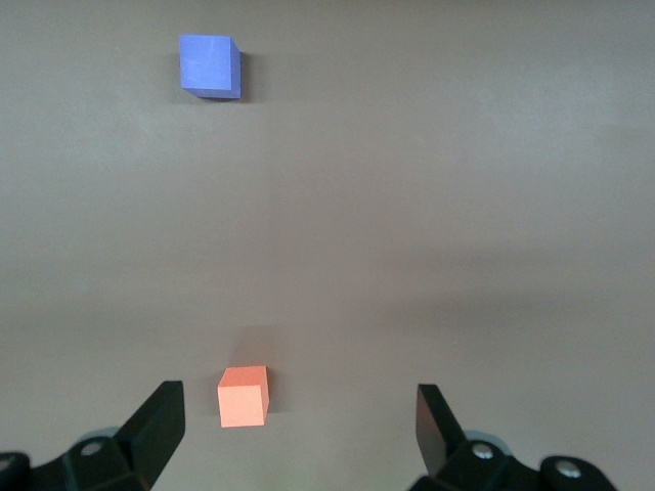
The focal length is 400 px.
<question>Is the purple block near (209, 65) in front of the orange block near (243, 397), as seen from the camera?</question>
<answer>yes</answer>
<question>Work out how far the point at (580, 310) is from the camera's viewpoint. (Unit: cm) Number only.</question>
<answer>61</answer>
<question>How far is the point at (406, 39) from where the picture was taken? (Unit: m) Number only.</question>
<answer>0.52</answer>
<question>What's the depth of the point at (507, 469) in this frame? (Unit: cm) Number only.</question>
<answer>10</answer>
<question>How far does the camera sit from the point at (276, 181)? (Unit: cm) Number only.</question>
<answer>55</answer>
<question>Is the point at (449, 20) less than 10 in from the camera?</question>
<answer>no</answer>
